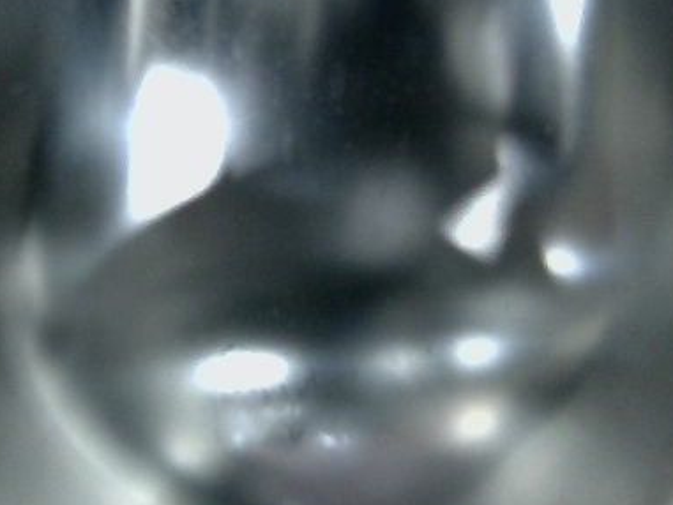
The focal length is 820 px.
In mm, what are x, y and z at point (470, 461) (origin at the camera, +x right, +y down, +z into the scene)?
(17, 26, 107)

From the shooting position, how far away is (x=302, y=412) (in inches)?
4.14

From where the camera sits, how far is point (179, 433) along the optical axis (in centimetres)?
10.1

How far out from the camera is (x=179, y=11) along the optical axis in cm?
9.4

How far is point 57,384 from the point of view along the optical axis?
94mm

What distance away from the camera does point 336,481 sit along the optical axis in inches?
4.13

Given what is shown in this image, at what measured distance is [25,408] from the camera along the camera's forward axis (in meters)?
0.090

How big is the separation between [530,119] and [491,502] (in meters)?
0.048

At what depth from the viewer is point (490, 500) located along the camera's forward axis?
4.19 inches

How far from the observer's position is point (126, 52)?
9.3cm

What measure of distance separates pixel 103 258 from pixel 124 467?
0.082 ft

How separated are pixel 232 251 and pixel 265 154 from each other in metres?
0.013

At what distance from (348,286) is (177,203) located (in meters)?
0.025

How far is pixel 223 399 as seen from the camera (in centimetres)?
10.3

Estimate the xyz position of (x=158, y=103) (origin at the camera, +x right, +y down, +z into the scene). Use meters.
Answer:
(-0.022, -0.018, 0.097)

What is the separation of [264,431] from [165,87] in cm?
4.5

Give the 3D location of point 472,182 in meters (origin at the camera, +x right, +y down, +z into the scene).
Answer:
(0.018, -0.009, 0.108)

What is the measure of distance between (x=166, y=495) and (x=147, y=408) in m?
0.011
